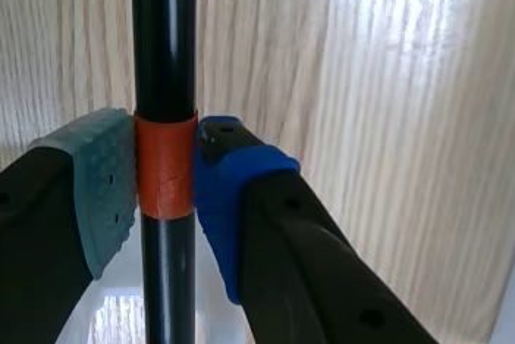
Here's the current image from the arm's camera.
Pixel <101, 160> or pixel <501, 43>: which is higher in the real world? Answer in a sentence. Of pixel <101, 160> and pixel <501, 43>, pixel <101, 160> is higher.
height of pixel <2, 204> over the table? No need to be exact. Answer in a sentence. Pixel <2, 204> is 9 cm above the table.
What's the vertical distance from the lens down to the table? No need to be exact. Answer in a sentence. The camera is 16 cm above the table.
